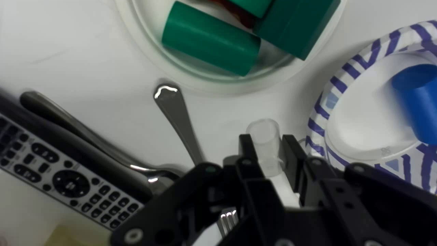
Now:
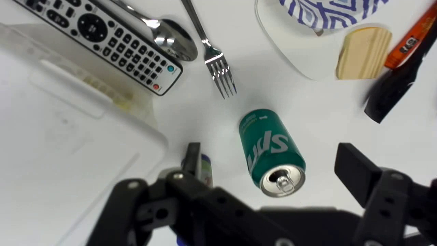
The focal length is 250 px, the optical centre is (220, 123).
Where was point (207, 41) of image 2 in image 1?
hidden
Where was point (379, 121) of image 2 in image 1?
out of view
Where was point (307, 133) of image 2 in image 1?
out of view
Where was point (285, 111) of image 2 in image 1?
out of view
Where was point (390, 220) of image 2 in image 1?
on the gripper
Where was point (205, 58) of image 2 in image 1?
hidden
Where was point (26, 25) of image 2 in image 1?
out of view
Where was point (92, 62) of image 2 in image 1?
[68, 211]
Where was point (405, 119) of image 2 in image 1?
out of view
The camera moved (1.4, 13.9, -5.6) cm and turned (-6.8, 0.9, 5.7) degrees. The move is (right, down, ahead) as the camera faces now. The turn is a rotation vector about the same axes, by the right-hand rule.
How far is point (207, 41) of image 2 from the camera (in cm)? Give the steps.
Same point in image 1: hidden, so can't triangulate
Depth by eye ≈ 30.1 cm
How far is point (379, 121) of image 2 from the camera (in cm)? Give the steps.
Same point in image 1: out of view, so can't triangulate
Depth by eye ≈ 36.5 cm
